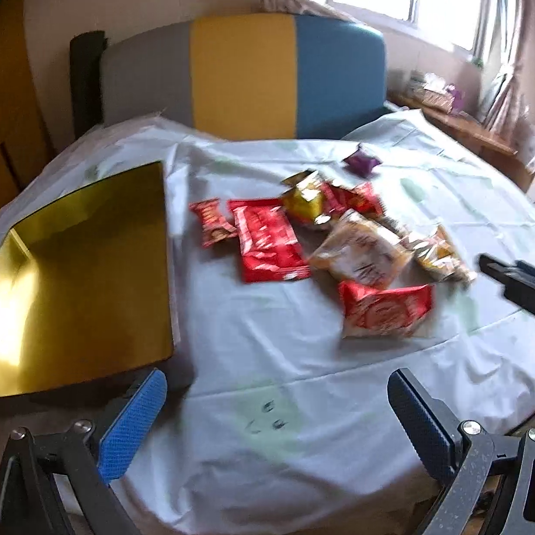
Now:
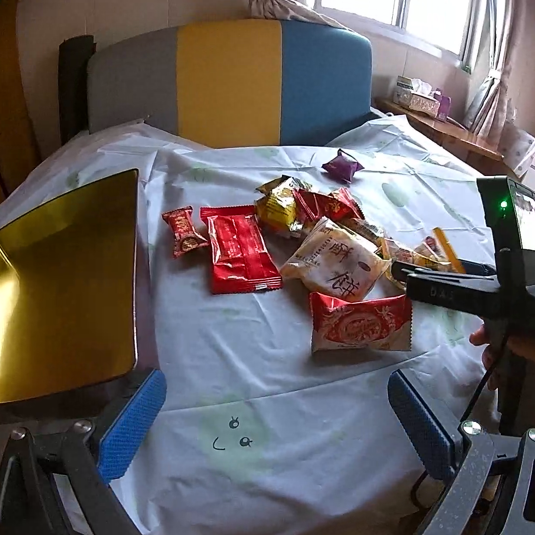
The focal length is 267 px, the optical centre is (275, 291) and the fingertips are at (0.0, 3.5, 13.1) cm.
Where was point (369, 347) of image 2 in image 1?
[394, 334]
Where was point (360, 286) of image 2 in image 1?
[385, 276]
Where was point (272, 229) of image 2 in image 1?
[298, 221]
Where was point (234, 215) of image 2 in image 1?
[261, 207]
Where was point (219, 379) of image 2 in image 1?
[253, 364]
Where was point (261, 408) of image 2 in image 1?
[293, 392]
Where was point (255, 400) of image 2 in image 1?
[288, 385]
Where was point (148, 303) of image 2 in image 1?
[180, 292]
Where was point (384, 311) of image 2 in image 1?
[407, 301]
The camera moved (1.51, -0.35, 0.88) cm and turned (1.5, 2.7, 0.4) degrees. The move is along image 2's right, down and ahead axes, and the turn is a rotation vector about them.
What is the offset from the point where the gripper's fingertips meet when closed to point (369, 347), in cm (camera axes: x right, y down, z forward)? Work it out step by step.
Same point in image 1: (394, 334)
Lens distortion: too large to triangulate
Estimated depth ≈ 20.4 cm
Right of the camera ≈ 7.6 cm
Down from the camera ≈ 4.5 cm
From the fingertips = (right, down, depth) − fingertips = (7.6, 4.5, 20.4) − (0.0, 3.5, 13.1) = (7.6, 1.0, 7.3) cm
Would the fingertips close on that exact spot? no
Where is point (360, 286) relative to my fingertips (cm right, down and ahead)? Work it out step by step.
Same point in image 1: (385, 276)
Lens distortion: too large to triangulate
Estimated depth ≈ 21.1 cm
Right of the camera ≈ 6.9 cm
Down from the camera ≈ -0.4 cm
From the fingertips = (right, down, depth) − fingertips = (6.9, -0.4, 21.1) − (0.0, 3.5, 13.1) = (6.9, -3.9, 8.0) cm
Would the fingertips close on that exact spot? no
